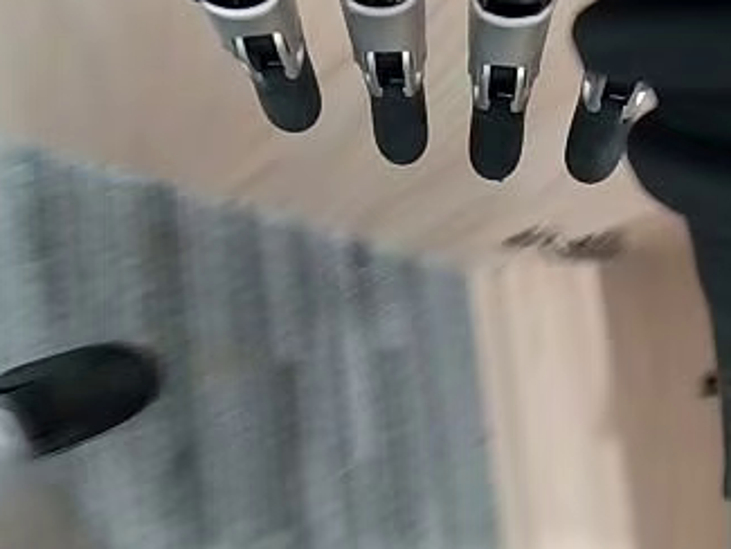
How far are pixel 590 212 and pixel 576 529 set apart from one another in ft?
1.05

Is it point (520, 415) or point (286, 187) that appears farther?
point (520, 415)

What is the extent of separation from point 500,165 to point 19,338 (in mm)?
457

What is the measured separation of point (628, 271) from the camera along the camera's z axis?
66.5cm

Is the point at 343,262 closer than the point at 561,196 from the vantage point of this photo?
No

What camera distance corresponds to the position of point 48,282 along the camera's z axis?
1.827ft

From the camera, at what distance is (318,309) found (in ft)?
2.05

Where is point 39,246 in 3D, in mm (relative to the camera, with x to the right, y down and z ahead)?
(-236, -18, 559)

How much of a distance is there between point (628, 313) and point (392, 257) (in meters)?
0.23

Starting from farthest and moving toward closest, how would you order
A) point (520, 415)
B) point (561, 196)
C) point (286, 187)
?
1. point (520, 415)
2. point (286, 187)
3. point (561, 196)

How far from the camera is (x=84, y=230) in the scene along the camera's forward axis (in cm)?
57.1

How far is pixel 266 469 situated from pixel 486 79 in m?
0.48

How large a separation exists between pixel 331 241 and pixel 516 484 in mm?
276

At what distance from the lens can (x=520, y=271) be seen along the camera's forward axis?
0.63 metres

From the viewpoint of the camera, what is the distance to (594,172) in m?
0.17

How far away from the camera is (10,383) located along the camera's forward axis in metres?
0.52

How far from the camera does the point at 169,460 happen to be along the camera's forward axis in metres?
0.56

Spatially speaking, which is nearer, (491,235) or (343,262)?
(491,235)

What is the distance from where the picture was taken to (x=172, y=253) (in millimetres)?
589

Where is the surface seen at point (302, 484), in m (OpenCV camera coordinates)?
(-0.052, 0.179, 0.597)

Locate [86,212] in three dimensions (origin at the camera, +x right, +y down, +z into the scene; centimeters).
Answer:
(-20.7, -4.4, 57.4)

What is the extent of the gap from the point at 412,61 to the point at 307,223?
438mm

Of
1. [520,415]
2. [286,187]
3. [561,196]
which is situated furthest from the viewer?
[520,415]
